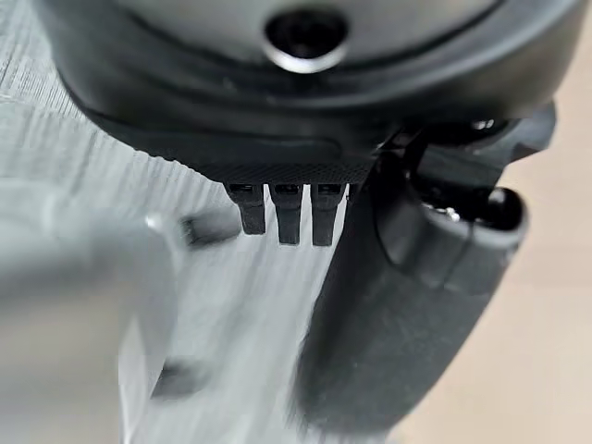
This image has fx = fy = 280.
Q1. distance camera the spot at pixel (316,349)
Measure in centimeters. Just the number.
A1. 8.2

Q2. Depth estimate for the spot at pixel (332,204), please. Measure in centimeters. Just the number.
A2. 12.9

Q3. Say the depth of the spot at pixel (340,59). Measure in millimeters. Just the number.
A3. 47

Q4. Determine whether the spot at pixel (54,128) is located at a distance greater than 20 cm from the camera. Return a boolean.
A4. true

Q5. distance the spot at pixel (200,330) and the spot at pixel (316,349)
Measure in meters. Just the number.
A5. 0.554

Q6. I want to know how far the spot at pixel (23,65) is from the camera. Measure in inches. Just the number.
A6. 18.3

